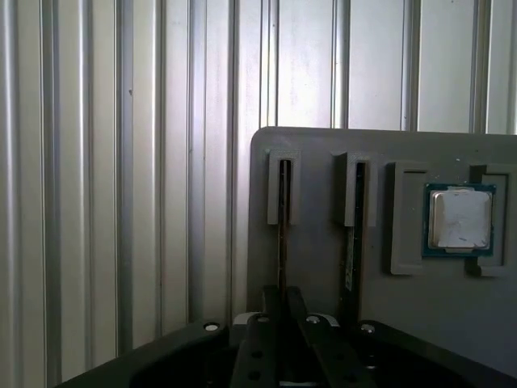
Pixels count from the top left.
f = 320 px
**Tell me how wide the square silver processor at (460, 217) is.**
around 3.1 centimetres

